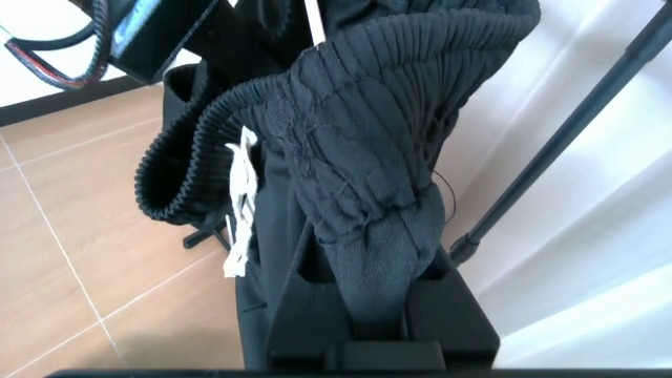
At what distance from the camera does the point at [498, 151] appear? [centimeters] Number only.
73.3
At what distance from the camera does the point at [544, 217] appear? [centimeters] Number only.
72.0
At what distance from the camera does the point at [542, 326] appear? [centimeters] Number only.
81.3
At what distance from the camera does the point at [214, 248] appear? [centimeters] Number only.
134.4
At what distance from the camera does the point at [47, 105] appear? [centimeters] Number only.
156.3
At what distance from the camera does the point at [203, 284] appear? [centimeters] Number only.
124.1
